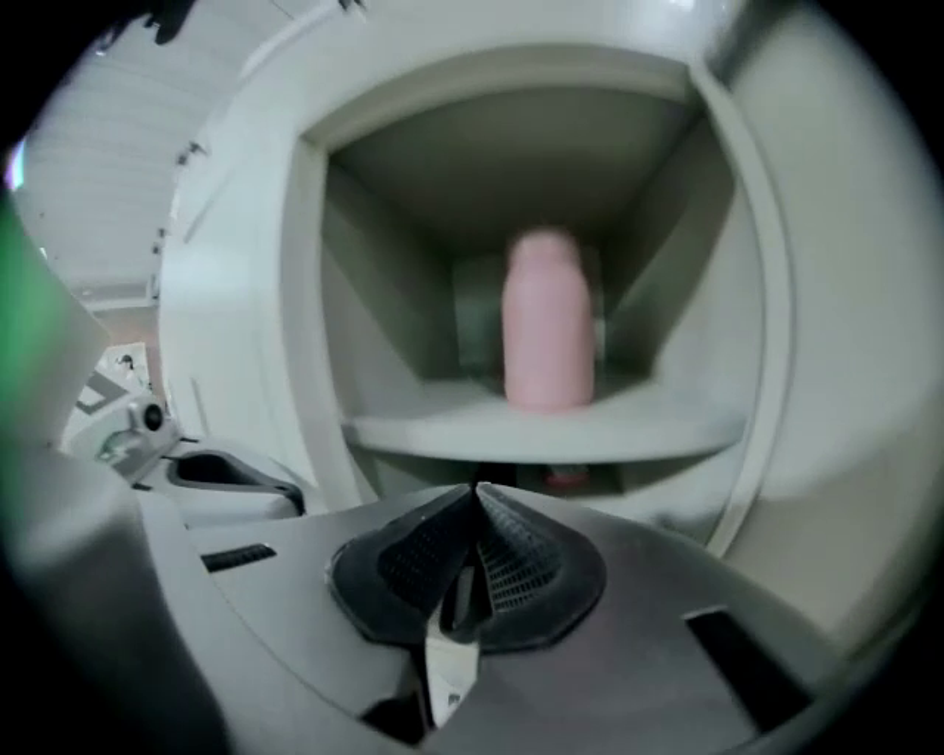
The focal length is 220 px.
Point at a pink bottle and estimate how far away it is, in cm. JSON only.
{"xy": [546, 300], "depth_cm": 15.5}
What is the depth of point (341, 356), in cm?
17.5
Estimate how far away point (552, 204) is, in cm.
24.9
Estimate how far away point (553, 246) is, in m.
0.149
